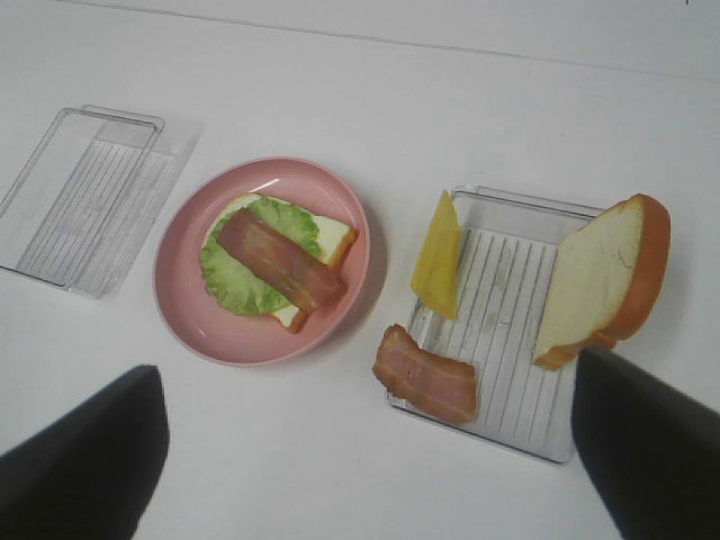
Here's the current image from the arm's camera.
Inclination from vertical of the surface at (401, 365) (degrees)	13
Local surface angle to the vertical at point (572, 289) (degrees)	19
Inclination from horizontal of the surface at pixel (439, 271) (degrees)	75
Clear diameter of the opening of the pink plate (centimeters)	19.8
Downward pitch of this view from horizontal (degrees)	64
